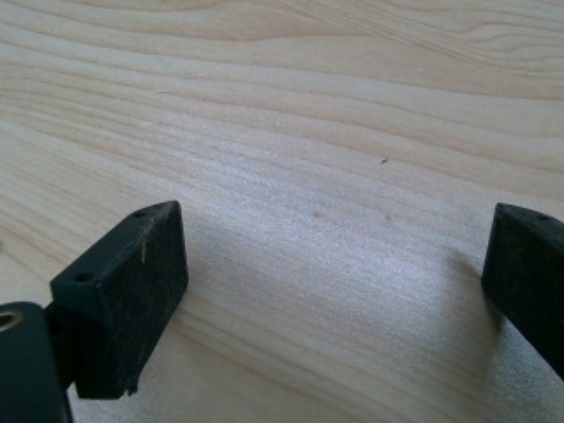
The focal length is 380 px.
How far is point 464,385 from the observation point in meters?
0.09

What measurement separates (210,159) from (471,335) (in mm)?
90

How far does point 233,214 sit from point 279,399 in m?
0.05

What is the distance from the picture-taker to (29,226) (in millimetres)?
114

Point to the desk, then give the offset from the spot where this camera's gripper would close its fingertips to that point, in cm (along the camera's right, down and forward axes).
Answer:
(328, 106), offset (0.1, -4.4, 1.7)

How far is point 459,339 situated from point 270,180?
6.8 cm

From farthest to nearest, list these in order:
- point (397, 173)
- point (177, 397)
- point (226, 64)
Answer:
1. point (226, 64)
2. point (397, 173)
3. point (177, 397)

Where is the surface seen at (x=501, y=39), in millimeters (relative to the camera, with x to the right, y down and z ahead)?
(83, -65, 139)

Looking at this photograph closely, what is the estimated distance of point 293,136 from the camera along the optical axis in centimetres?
12.4

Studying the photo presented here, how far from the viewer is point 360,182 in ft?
0.38

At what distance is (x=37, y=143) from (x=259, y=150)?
0.07 metres

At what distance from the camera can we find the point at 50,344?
51 millimetres

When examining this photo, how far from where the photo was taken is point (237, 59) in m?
0.14

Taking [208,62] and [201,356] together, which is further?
[208,62]

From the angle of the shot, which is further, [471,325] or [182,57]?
[182,57]

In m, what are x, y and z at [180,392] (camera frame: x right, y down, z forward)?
(-0.024, 0.043, 0.093)

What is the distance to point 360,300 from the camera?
0.10 m

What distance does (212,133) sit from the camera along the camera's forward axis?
0.414 feet
